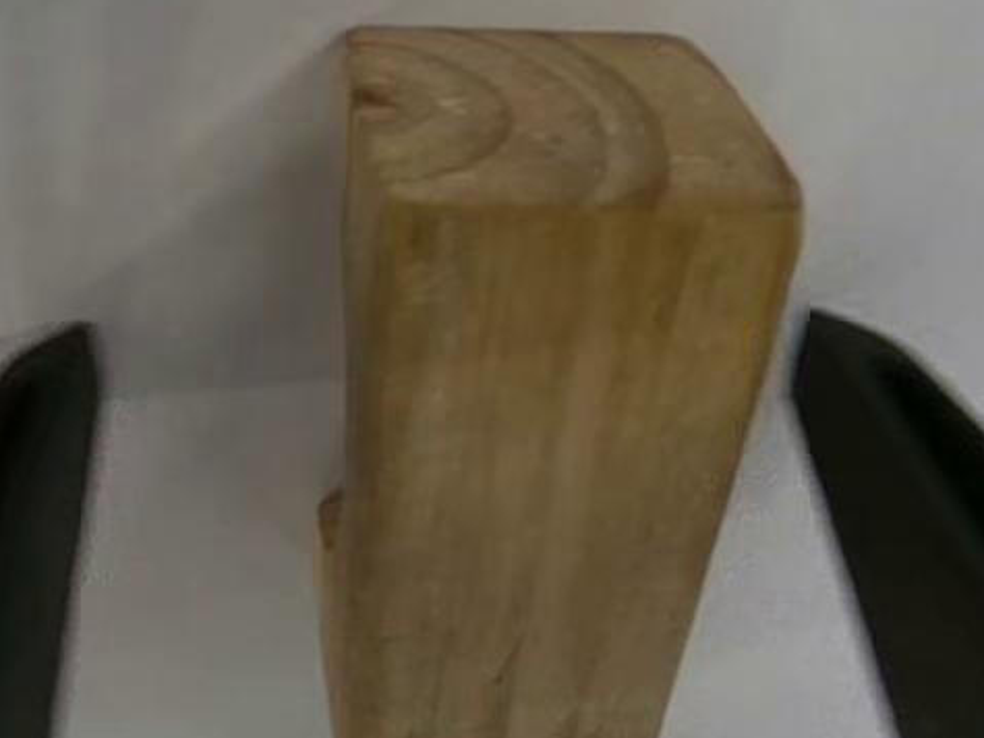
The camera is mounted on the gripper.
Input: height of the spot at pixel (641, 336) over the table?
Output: Its height is 29 mm.
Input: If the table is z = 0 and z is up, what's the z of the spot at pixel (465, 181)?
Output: It's 25 mm up.
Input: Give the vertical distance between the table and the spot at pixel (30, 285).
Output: Its height is 0 mm.
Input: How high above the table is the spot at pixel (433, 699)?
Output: It's 29 mm up.
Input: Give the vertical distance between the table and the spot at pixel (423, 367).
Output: It's 29 mm up.
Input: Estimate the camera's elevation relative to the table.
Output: It's 104 mm up.
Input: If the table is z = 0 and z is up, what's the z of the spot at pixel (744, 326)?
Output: It's 29 mm up.
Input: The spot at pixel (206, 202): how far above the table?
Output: Its height is 0 mm.
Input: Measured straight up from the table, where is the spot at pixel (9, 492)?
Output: Its height is 28 mm.
